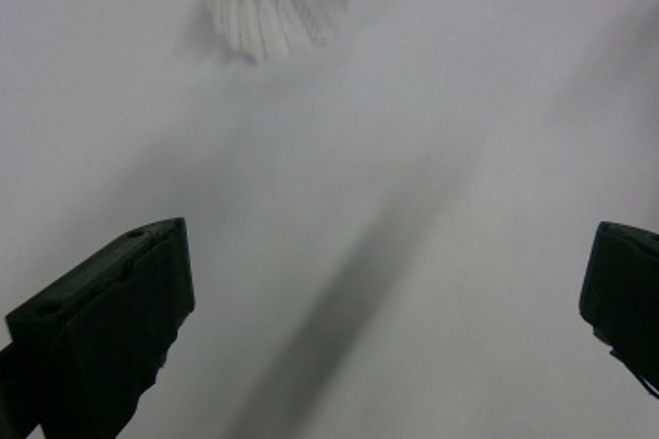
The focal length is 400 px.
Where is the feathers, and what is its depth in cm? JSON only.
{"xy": [277, 24], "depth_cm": 19.0}
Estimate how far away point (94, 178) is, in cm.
17.1
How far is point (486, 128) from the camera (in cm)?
19.2
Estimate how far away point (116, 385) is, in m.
0.065
